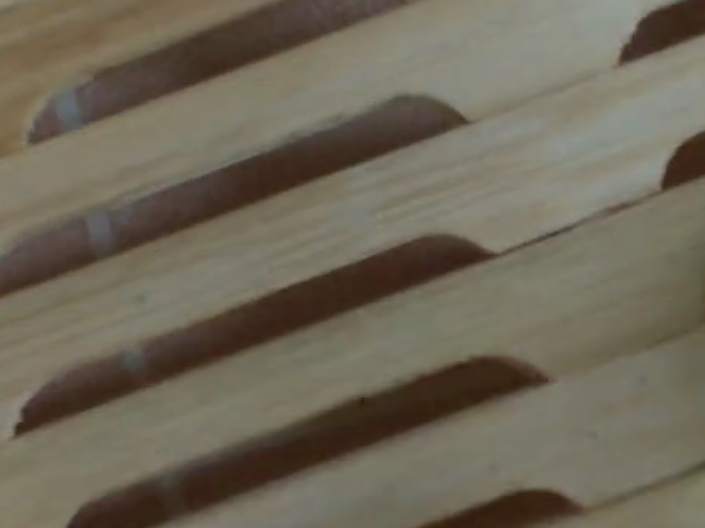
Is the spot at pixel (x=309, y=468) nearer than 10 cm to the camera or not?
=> No.
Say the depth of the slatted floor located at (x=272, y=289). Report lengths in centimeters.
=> 15.4 cm.
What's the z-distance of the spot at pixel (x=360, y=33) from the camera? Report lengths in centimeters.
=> 15.9 cm.
